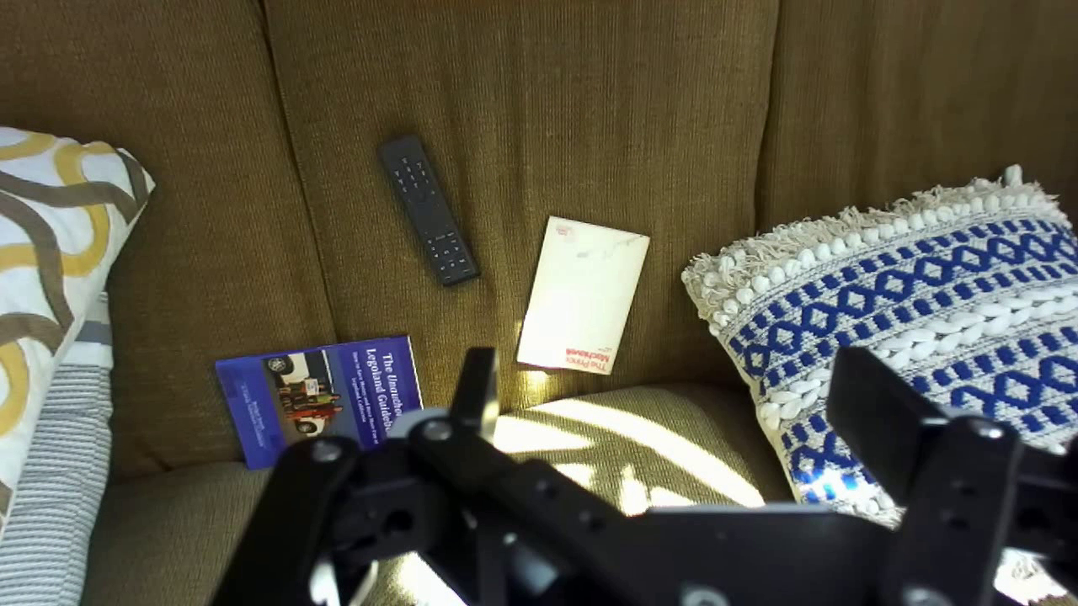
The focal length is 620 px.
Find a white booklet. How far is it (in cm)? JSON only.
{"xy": [593, 255], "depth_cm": 74.0}
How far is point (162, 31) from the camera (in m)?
0.623
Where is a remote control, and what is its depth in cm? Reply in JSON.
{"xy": [409, 171], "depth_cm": 67.3}
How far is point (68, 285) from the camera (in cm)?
56.0
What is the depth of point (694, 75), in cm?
68.0
